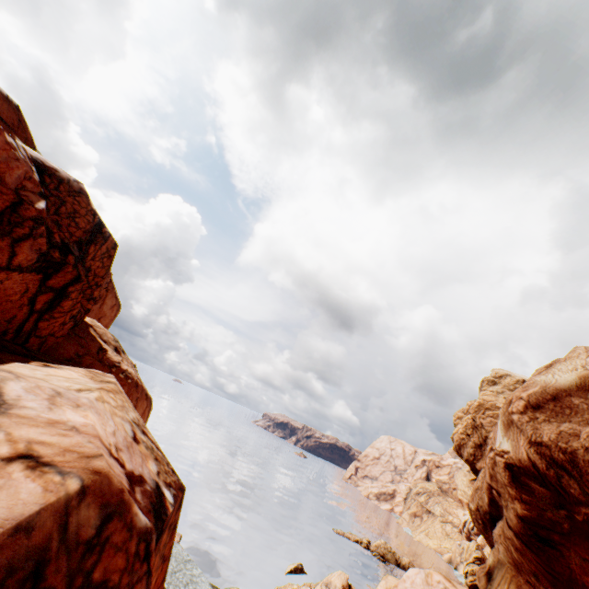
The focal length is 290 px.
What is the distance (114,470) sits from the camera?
18.8 feet

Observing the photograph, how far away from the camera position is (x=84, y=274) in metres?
14.2

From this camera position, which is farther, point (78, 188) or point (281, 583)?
point (281, 583)

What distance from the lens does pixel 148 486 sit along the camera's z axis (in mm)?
6871

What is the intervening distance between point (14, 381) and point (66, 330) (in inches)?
437

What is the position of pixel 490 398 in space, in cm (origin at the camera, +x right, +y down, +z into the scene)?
(3667, 1941, 5522)

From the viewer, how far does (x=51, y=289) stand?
42.9 ft

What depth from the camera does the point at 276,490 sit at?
7269 cm

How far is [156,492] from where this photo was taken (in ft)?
23.0

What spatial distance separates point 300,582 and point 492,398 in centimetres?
4379

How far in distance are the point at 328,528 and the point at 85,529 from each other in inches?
2873

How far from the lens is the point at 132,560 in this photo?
5.12m

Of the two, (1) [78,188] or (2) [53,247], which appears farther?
(1) [78,188]

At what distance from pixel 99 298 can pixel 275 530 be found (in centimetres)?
4576

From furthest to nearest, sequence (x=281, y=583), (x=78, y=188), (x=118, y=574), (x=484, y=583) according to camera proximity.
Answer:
1. (x=281, y=583)
2. (x=484, y=583)
3. (x=78, y=188)
4. (x=118, y=574)

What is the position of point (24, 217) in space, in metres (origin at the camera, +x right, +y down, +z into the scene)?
(-10.09, -2.87, 11.00)

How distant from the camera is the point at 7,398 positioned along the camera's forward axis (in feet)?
19.4

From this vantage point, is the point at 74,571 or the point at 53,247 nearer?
the point at 74,571

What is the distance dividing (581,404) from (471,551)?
76.7 metres

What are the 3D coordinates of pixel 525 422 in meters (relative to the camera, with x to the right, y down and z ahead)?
(11.37, 6.33, 14.52)

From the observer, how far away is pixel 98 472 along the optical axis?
5262mm

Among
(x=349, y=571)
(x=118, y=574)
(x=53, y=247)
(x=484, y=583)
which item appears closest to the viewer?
(x=118, y=574)

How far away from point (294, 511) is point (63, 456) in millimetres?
72419
